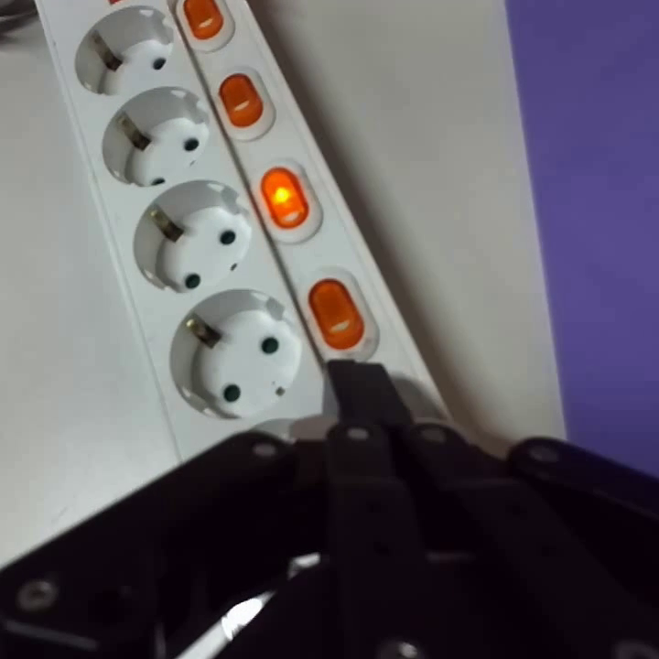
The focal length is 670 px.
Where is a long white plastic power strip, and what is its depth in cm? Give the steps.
Pixel: (264, 273)
Edges: (109, 246), (333, 178)
Size in the image = sqrt((333 - 109)^2 + (246 - 178)^2) = 234 px
True size ≈ 6.9 cm
Depth = focal length * true size / size in the image = 670 * 6.9 / 234 = 19.8 cm
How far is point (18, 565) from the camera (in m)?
0.091
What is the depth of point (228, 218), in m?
0.204
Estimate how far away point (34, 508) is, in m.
0.240
